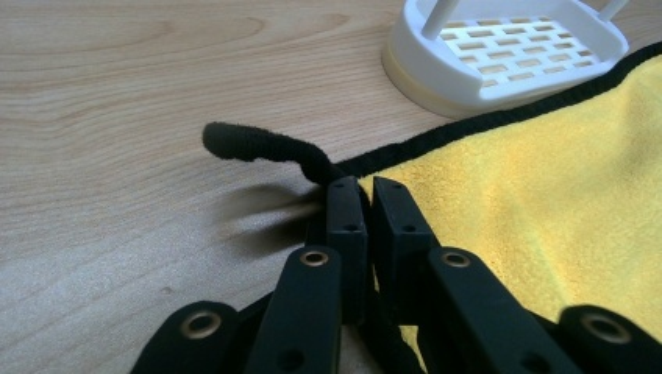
Prompt: Estimate the camera's range to the point at 272,242. Answer in a sentence.
Response: That's 109mm.

Prompt: The rack at 506,55 is it farther from camera than the point at 130,320?
Response: yes

Prompt: If I'm looking through this camera, how far away is the point at 600,299? Tell me briefly.
Response: Close to 115mm.

Prompt: Of the point at 177,119 and the point at 5,181, which one is farther from the camera? Answer in a sentence.
Response: The point at 177,119 is the more distant one.

Prompt: Distance to the point at 78,178 exceeds distance to the point at 350,217 by how much? Tell me briefly.
Response: 22mm.

